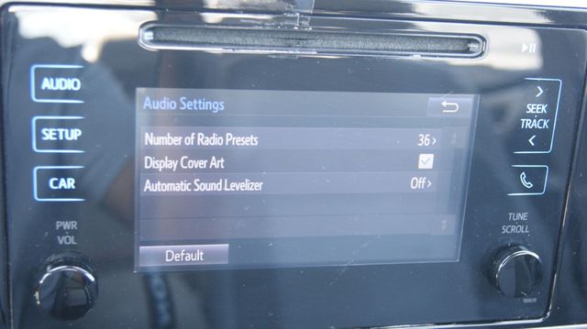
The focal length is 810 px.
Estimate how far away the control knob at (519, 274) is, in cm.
34.7
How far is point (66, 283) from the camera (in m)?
0.298
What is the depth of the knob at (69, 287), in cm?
30.4
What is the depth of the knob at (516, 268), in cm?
34.7
